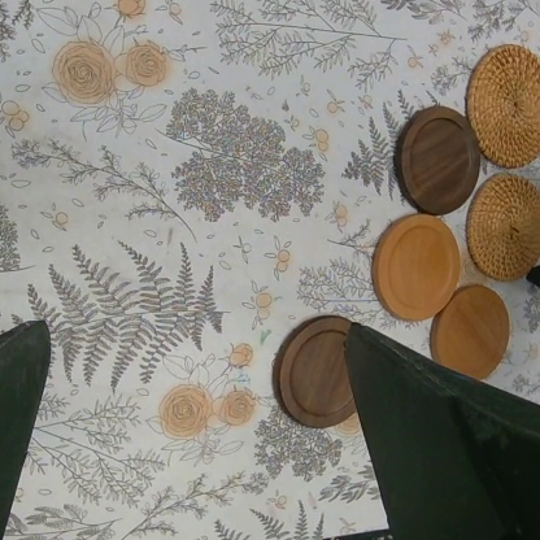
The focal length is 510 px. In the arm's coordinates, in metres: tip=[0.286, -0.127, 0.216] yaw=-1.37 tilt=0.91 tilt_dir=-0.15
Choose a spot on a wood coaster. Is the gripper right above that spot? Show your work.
Wood coaster: at (439, 153)
Spot straight below the gripper: (80, 290)
Error right in the image ≈ 0.291 m
Error up in the image ≈ 0.108 m
Image right, in the arm's axes = (cos(yaw), sin(yaw)) = (cos(-1.37), sin(-1.37)) = (0.199, -0.980)
Image up, in the arm's axes = (-sin(yaw), cos(yaw)) = (0.980, 0.199)
Move = error right * image right + error up * image up = 0.291 * (0.199, -0.980) + 0.108 * (0.980, 0.199) = (0.164, -0.264) m
New position = tip + move = (0.286, -0.127) + (0.164, -0.264) = (0.450, -0.391) m
Length of the move = sqrt(0.164^2 + (-0.264)^2) = 0.311 m
Lined up (within 0.02 m)? 0.311 >= 0.02, so no
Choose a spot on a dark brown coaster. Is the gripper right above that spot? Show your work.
Dark brown coaster: at (309, 368)
Spot straight below the gripper: (80, 290)
Error right in the image ≈ 0.172 m
Error up in the image ≈ -0.064 m
Image right, in the arm's axes = (cos(yaw), sin(yaw)) = (cos(-1.37), sin(-1.37)) = (0.199, -0.980)
Image up, in the arm's axes = (-sin(yaw), cos(yaw)) = (0.980, 0.199)
Move = error right * image right + error up * image up = 0.172 * (0.199, -0.980) + (-0.064) * (0.980, 0.199) = (-0.028, -0.181) m
New position = tip + move = (0.286, -0.127) + (-0.028, -0.181) = (0.258, -0.308) m
Length of the move = sqrt((-0.028)^2 + (-0.181)^2) = 0.183 m
Lined up (within 0.02 m)? 0.183 >= 0.02, so no
